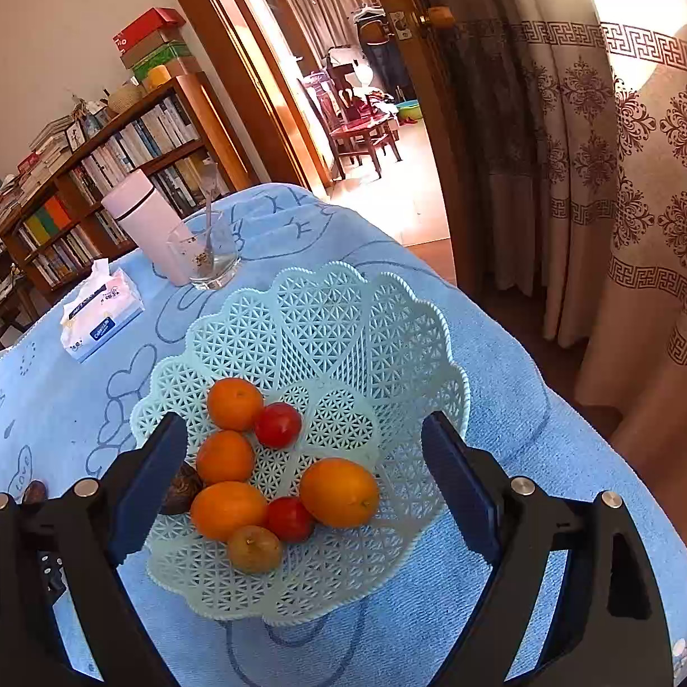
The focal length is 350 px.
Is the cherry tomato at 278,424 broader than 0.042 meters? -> no
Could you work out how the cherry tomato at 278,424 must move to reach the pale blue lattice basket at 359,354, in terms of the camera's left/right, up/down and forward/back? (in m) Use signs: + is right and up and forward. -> (0.052, 0.041, 0.022)
